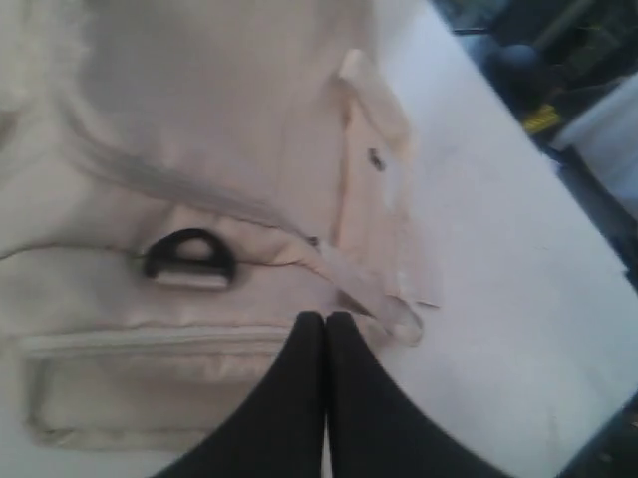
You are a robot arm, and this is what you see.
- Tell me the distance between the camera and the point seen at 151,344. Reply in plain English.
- About 10 in.
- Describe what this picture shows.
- A blurry close-up shows a pale, folded fabric item lying on a light surface, with a dark gripper at the bottom edge.
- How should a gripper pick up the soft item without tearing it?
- Pinch a fold gently and lift slowly
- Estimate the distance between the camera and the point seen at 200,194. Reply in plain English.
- I'd say 11 in.
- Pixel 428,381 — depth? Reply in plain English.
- It's roughly 19 in from the lens.
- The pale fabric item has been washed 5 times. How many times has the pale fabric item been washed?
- It has been washed 5 times.
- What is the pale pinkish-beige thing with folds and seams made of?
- Fabric
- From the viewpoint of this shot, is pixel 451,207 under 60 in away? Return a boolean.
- True
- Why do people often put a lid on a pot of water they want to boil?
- The lid traps heat, so the water boils sooner.
